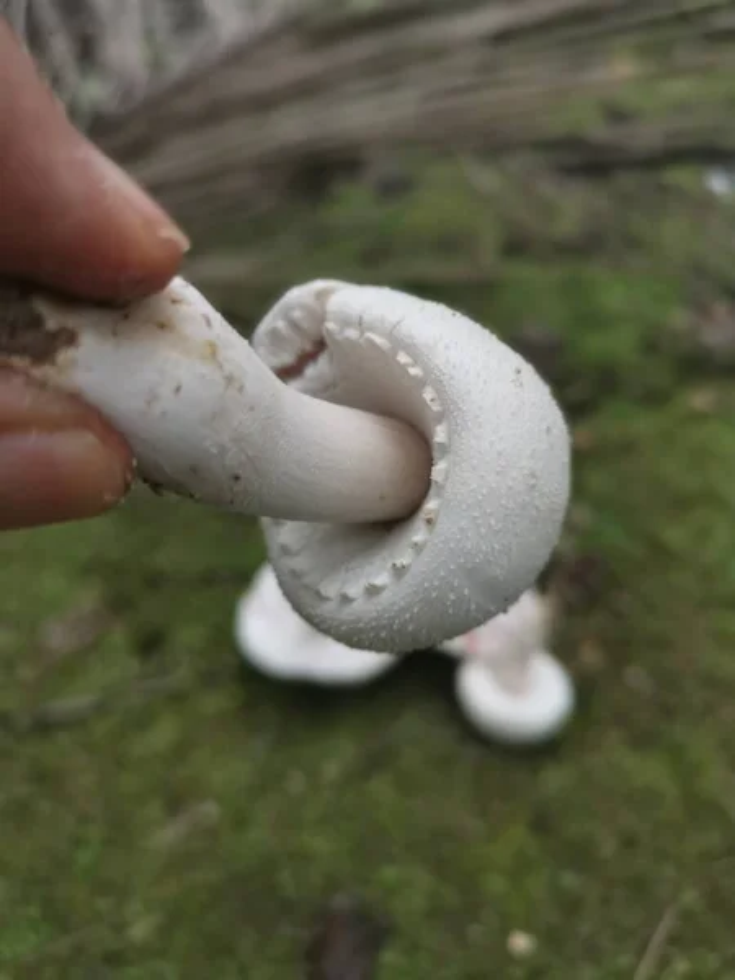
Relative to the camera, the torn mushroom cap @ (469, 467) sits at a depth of 19 centimetres.
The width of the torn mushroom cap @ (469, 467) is 4 centimetres.
